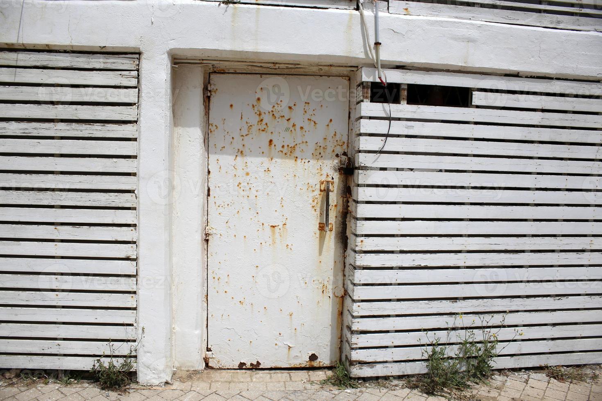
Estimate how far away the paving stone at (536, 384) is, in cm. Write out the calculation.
Opposite edges: (527, 382), (547, 385)
Real size ≈ 18.4 cm
Apparent size = √((547 − 527)² + (385 − 382)²) = 20 px
Focal length ≈ 390 px
Distance from the camera = focal length × real size / apparent size = 390 × 18.4 / 20 = 358.8 cm
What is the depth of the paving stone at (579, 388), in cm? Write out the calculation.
Opposite edges: (568, 387), (590, 388)
Real size ≈ 20.1 cm
Apparent size = √((590 − 568)² + (388 − 387)²) = 22 px
Distance from the camera = focal length × real size / apparent size = 390 × 20.1 / 22 = 356.3 cm
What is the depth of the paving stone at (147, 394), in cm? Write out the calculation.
Opposite edges: (134, 392), (161, 392)
Real size ≈ 23.6 cm
Apparent size = 161 − 134 = 27 px
Distance from the camera = focal length × real size / apparent size = 390 × 23.6 / 27 = 340.9 cm
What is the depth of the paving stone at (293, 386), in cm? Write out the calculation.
Opposite edges: (285, 386), (305, 385)
Real size ≈ 18.3 cm
Apparent size = √((305 − 285)² + (386 − 385)²) = 20 px
Distance from the camera = focal length × real size / apparent size = 390 × 18.3 / 20 = 356.9 cm
